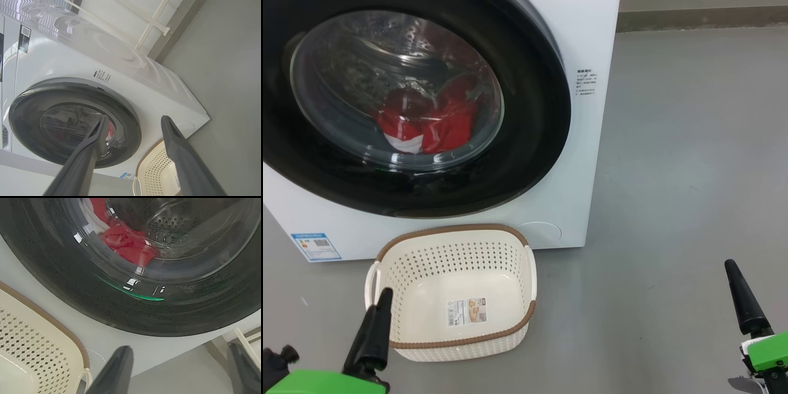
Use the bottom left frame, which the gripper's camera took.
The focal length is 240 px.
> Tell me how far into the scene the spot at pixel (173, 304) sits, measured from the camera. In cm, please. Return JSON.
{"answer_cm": 43.0}
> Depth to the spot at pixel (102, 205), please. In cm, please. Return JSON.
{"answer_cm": 46.6}
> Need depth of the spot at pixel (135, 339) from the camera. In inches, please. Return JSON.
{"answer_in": 21.0}
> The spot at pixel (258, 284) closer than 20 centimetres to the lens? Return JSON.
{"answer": false}
